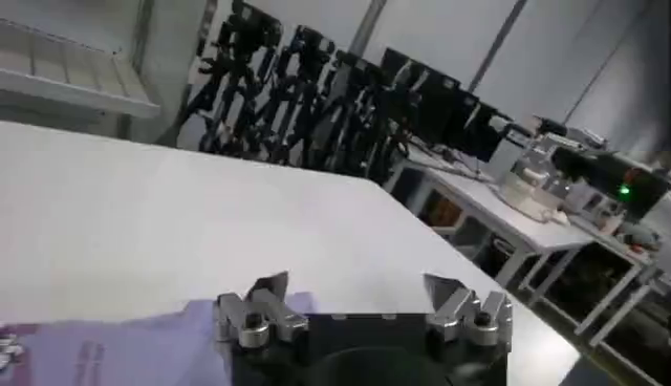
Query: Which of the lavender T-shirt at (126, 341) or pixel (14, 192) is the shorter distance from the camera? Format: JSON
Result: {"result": "lavender T-shirt at (126, 341)"}
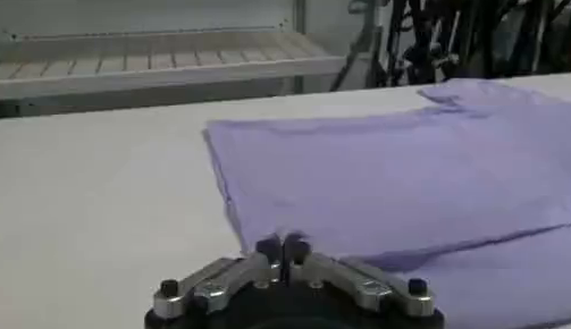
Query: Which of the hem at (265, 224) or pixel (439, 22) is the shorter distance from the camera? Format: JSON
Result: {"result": "hem at (265, 224)"}
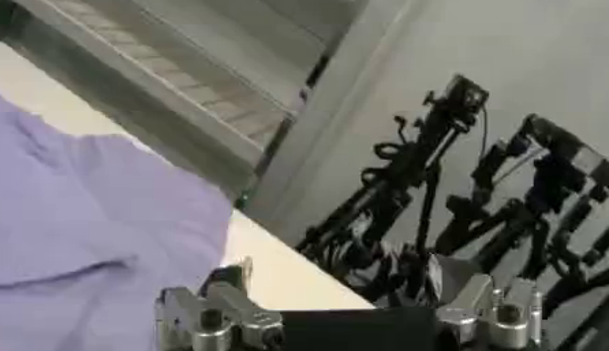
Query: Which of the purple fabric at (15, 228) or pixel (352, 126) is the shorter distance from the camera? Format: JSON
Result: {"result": "purple fabric at (15, 228)"}
